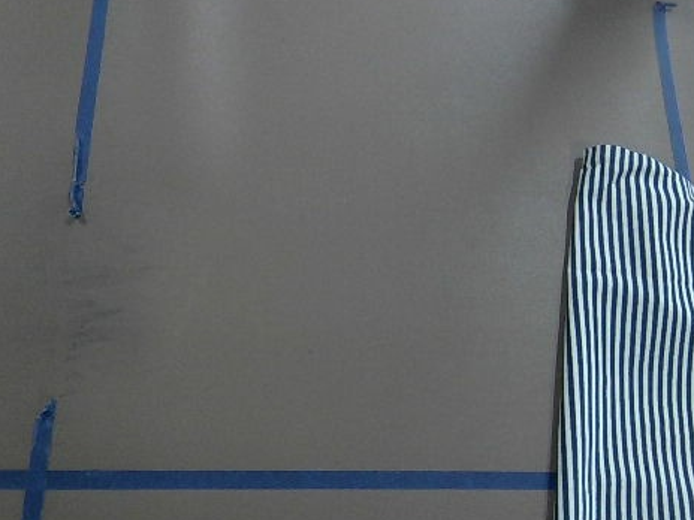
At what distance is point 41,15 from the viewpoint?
457 mm

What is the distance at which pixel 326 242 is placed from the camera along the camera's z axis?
16.90 inches

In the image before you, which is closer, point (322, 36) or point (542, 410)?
point (542, 410)

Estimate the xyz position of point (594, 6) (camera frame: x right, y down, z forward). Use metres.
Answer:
(0.183, -0.187, 0.516)

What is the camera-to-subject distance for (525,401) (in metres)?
0.41

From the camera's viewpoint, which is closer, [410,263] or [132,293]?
[132,293]

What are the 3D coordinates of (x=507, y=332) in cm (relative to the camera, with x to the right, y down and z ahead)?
(9.8, 4.4, 42.3)

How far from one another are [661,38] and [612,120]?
0.09m

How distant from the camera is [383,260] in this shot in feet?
1.41

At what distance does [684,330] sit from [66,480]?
37.3 cm

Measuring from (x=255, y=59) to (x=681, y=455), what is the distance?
14.38 inches

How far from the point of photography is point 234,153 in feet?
1.45

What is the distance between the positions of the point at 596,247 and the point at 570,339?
0.215 feet

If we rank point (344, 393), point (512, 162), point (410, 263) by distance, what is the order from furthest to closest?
point (512, 162) > point (410, 263) > point (344, 393)

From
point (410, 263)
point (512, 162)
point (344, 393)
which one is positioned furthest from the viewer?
point (512, 162)

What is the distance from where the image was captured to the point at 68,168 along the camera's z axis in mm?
425

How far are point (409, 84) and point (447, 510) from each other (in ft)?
0.90

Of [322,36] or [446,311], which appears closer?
[446,311]

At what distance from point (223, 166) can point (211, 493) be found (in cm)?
19.6

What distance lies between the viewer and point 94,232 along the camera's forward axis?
414mm

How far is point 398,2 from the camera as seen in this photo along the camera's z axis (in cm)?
49.7

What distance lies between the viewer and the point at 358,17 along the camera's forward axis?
1.601 ft

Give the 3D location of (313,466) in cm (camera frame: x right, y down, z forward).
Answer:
(-1.9, 11.5, 38.3)
